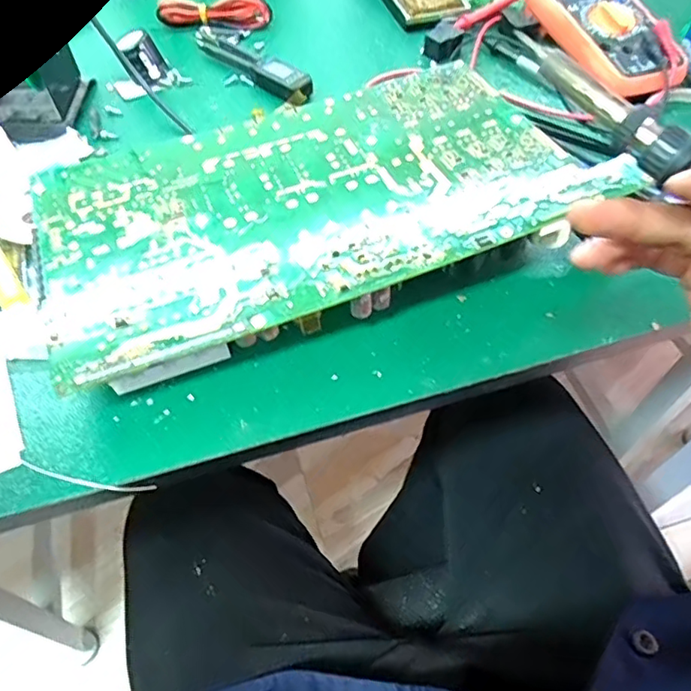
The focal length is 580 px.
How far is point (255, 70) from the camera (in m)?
0.531
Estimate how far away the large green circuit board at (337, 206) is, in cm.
39.8
